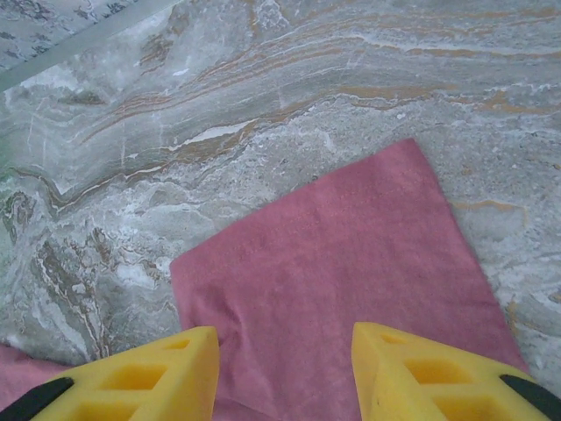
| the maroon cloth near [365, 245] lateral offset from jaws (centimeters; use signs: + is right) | +4.1 |
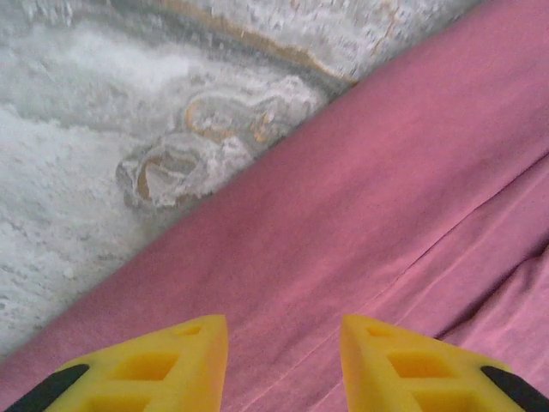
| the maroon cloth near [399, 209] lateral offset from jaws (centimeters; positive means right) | +4.9 |
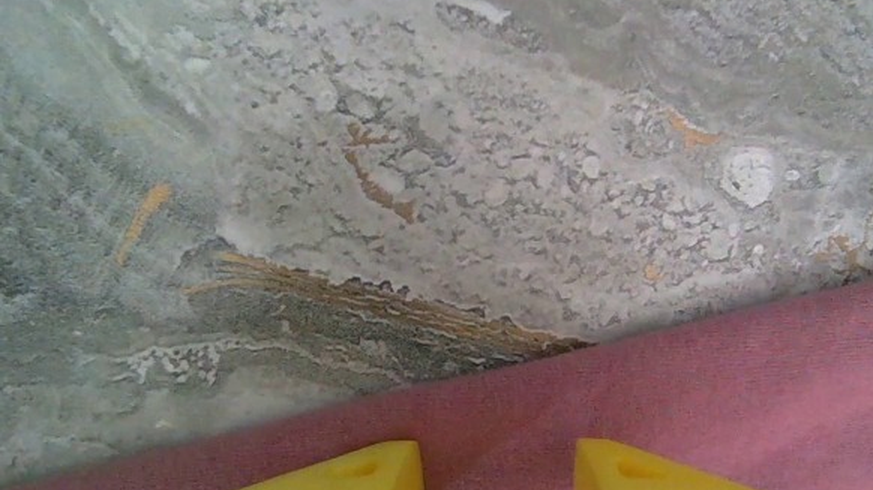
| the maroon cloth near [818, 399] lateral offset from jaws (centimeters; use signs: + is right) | +5.8 |
